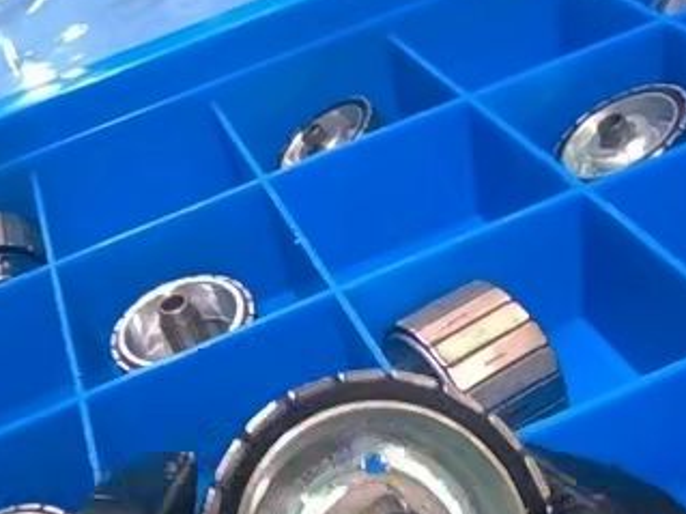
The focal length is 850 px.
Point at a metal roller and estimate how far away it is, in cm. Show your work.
Position in the image: (474, 338)
Opposite edges: (417, 312), (564, 387)
Span in the image = √((564 − 417)² + (387 − 312)²) = 165 px
True span ≈ 3.4 cm
Depth = focal length × true span / span in the image = 850 × 3.4 / 165 = 17.5 cm
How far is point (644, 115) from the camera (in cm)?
20.5
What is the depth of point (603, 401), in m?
0.144
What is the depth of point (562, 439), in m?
0.146
